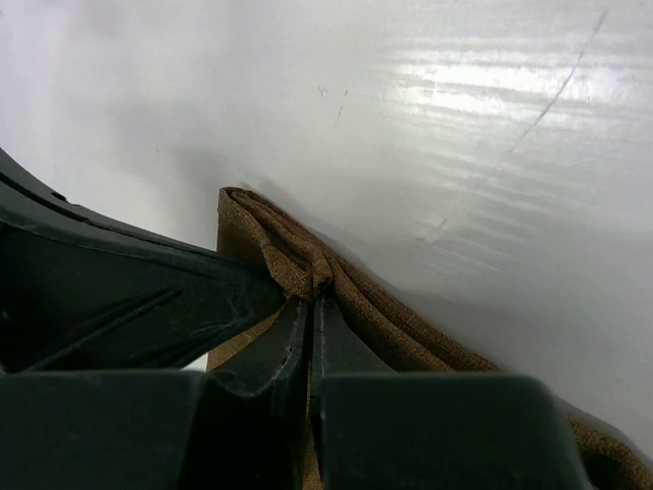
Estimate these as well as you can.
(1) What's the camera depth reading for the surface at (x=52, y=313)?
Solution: approx. 11.4 cm
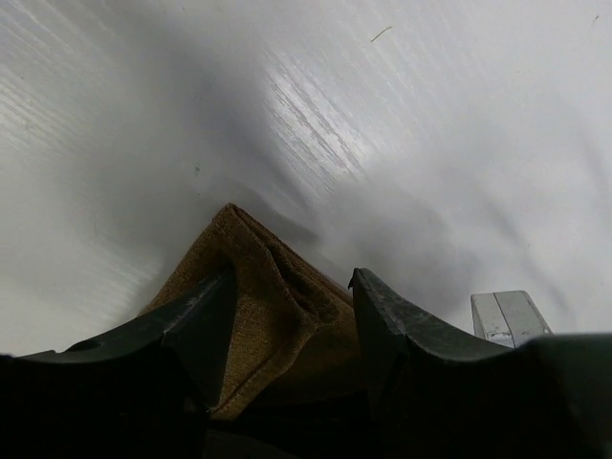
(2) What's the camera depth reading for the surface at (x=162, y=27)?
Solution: approx. 10.9 cm
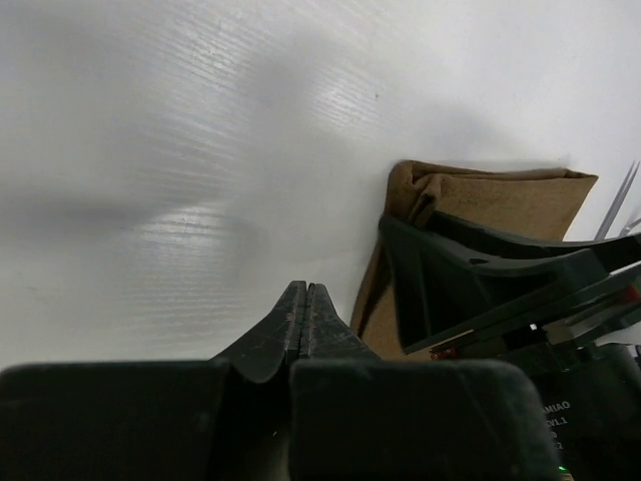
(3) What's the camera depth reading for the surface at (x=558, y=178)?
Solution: approx. 32.7 cm
